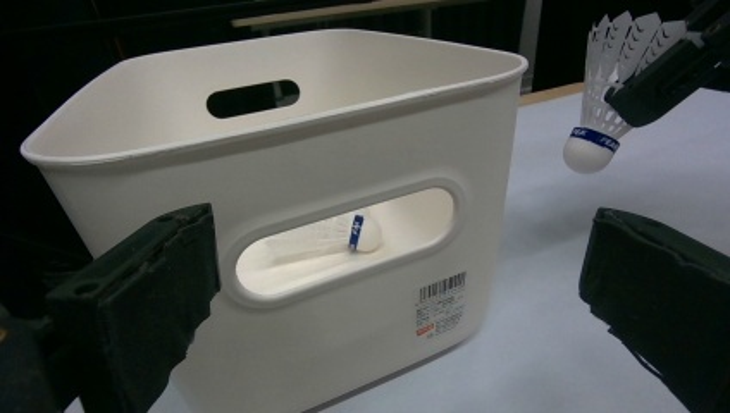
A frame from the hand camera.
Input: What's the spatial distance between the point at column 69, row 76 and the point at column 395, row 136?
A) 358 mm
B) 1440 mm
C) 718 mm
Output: B) 1440 mm
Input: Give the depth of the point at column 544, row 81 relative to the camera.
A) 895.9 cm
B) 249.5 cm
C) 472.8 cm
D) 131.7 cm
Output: D) 131.7 cm
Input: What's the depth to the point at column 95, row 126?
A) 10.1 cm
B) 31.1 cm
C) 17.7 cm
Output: C) 17.7 cm
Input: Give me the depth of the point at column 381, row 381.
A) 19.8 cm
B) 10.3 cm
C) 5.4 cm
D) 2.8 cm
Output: A) 19.8 cm
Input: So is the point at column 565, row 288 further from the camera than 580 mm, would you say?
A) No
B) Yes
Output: A) No
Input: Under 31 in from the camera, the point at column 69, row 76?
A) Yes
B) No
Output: B) No
